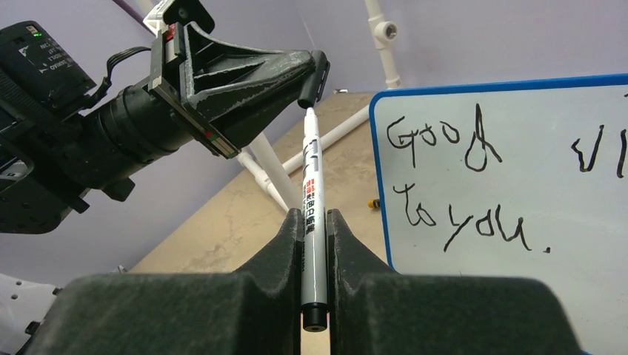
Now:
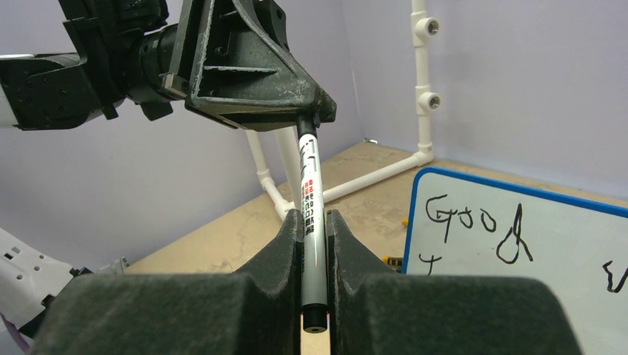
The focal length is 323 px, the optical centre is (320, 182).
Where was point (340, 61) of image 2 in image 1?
[287, 13]
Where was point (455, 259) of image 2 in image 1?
[428, 181]
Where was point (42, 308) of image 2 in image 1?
[27, 336]
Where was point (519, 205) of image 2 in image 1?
[477, 105]
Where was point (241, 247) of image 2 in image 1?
[230, 227]
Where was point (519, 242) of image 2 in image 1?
[485, 145]
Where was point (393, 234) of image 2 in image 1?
[376, 176]
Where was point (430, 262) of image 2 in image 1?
[405, 192]
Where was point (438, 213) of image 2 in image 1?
[400, 138]
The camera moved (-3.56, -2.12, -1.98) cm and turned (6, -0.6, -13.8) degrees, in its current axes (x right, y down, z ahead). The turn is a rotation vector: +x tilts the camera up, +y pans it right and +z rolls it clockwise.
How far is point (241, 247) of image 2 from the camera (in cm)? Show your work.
Same point in image 1: (230, 227)
Lens distortion: small
With the camera's turn undone = (230, 227) rotated by (-6, 0.6, 13.8) degrees = (220, 239)
Shift in x = 220 - 241 = -21 px
Pixels from centre = 220 - 320 = -100 px
Depth = (focal length × move right - pixels from centre × move ahead) / shift = (323 × (-3.56) - (-100) × (-1.98)) / (-21) = (-1149.88 - 198) / (-21) = -1347.88 / (-21) = 64.2 cm
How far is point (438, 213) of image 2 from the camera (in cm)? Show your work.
Same point in image 1: (400, 138)
Lens distortion: small
With the camera's turn undone = (400, 138) rotated by (-6, 0.6, 13.8) degrees = (407, 192)
Shift in x = 407 - 438 = -31 px
Pixels from centre = 407 - 320 = 87 px
Depth = (focal length × move right - pixels from centre × move ahead) / shift = (323 × (-3.56) - 87 × (-1.98)) / (-31) = (-1149.88 - (-172.26)) / (-31) = -977.62 / (-31) = 31.5 cm
